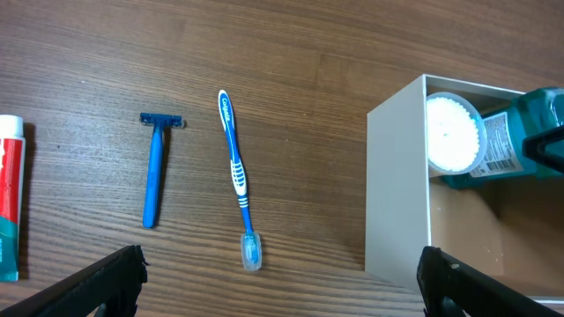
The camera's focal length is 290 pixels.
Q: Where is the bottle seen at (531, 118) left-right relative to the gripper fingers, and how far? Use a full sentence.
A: The lateral offset of the bottle seen at (531, 118) from the gripper fingertips is 216 mm right.
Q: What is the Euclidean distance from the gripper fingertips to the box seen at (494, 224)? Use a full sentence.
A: The box seen at (494, 224) sits 373 mm from the gripper's fingertips.
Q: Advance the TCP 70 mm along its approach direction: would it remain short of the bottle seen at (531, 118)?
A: Yes.
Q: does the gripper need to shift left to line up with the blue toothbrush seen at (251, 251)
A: Yes.
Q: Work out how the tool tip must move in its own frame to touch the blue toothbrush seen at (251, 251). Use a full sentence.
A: The fingertips will meet the blue toothbrush seen at (251, 251) after a gripper-frame move of 29 mm left, 125 mm down and 134 mm forward.
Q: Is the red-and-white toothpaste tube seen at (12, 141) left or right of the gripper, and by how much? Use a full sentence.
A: The TCP must translate sideways to align with the red-and-white toothpaste tube seen at (12, 141), by 238 mm left.
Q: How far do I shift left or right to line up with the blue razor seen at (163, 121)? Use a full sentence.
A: The off-center distance of the blue razor seen at (163, 121) from the gripper centerline is 119 mm left.
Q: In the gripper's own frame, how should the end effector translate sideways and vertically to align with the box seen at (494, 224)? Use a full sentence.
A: The sideways and vertical offset from the gripper's axis to the box seen at (494, 224) is 265 mm right and 156 mm down.
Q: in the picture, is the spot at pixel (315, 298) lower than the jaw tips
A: Yes.
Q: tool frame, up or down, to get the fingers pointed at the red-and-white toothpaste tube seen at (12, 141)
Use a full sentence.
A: For pointing at the red-and-white toothpaste tube seen at (12, 141), the required vertical shift in the gripper frame is down.
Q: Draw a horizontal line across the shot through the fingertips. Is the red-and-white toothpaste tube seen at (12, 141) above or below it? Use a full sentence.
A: The red-and-white toothpaste tube seen at (12, 141) appears above the fingertips in the shot.
